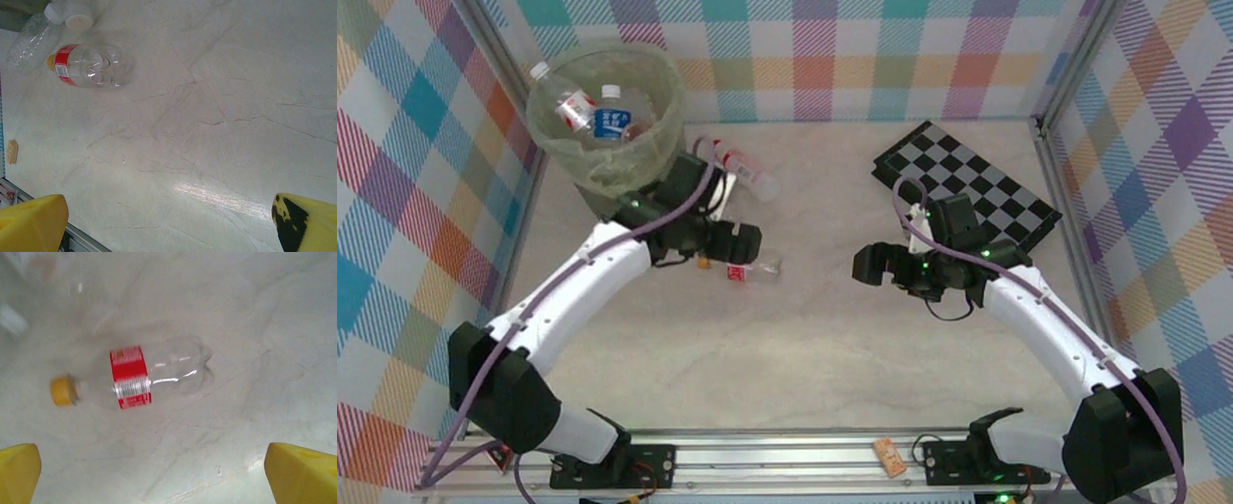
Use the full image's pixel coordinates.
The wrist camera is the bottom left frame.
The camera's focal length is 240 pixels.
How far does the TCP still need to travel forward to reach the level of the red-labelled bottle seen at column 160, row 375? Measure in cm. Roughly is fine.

15

